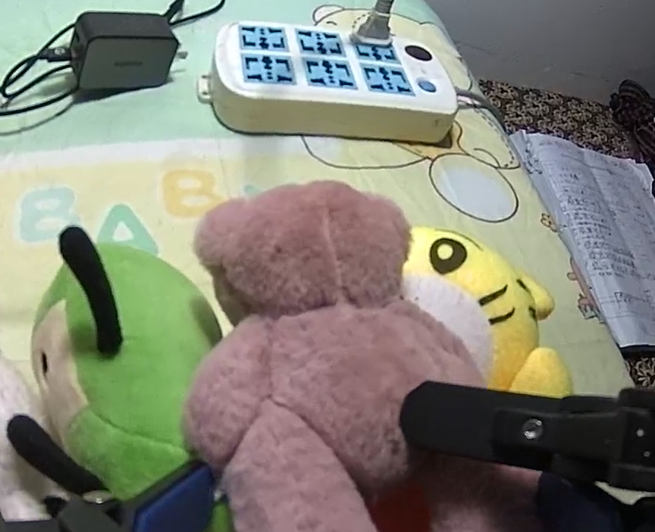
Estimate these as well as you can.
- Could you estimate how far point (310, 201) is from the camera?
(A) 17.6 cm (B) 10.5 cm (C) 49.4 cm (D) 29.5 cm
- A
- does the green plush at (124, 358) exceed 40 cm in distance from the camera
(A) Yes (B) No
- B
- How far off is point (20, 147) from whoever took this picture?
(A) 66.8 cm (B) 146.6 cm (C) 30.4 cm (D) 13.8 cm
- C
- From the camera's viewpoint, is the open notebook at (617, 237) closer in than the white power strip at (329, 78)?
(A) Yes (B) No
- B
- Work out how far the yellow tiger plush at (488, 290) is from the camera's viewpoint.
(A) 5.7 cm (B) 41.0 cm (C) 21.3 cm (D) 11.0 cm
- C
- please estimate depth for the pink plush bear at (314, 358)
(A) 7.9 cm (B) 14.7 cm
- B
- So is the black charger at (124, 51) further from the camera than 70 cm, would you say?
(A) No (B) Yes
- A
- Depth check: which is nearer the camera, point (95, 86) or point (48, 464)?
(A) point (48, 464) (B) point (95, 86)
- A
